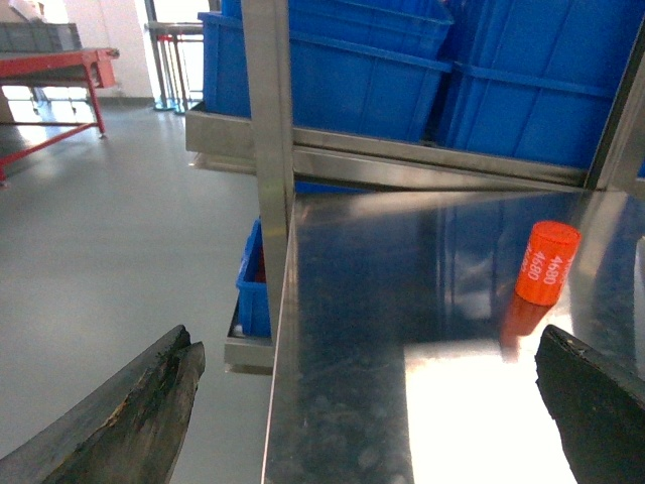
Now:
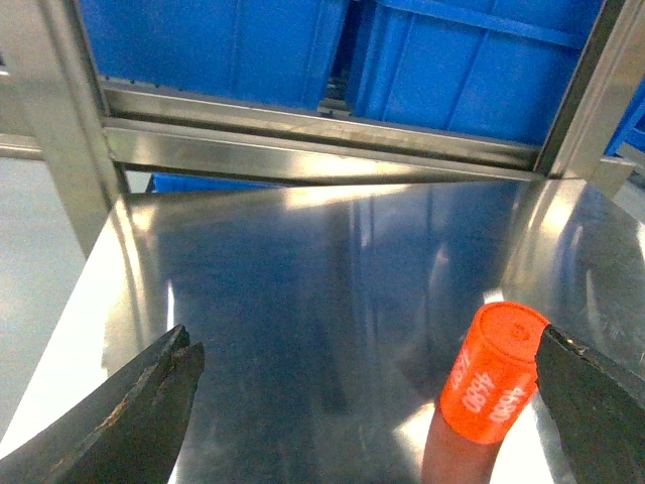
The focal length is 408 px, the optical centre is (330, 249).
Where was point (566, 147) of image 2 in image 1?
[607, 167]
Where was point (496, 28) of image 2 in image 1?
[548, 86]
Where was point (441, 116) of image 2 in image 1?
[509, 147]
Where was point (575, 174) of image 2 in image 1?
[616, 188]
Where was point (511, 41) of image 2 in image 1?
[560, 95]
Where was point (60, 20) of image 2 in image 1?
[286, 90]
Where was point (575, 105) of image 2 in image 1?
[611, 136]
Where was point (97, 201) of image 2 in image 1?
[280, 198]
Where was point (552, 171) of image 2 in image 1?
[598, 186]
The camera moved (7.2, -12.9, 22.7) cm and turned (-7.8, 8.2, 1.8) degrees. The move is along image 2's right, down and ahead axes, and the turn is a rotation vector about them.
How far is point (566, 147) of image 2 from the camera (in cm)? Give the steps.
In image 1: (607, 167)
Lens distortion: small
Corrected for the turn = (607, 167) rotated by (7.8, -8.2, -1.8) degrees = (534, 109)
Disparity in y = 109 - 147 = -38 px
Pixels from centre = 109 - 249 = -140 px
Depth = (focal length * move down - pixels from centre * move ahead) / disparity = (408 * (-12.9) - (-140) * 22.7) / (-38) = (-5263.2 - (-3178)) / (-38) = -2085.2 / (-38) = 54.9 cm
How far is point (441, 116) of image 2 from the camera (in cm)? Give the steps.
In image 1: (509, 147)
Lens distortion: small
Corrected for the turn = (509, 147) rotated by (7.8, -8.2, -1.8) degrees = (445, 88)
Disparity in y = 88 - 116 = -28 px
Pixels from centre = 88 - 249 = -161 px
Depth = (focal length * move down - pixels from centre * move ahead) / disparity = (408 * (-12.9) - (-161) * 22.7) / (-28) = (-5263.2 - (-3654.7)) / (-28) = -1608.5 / (-28) = 57.4 cm
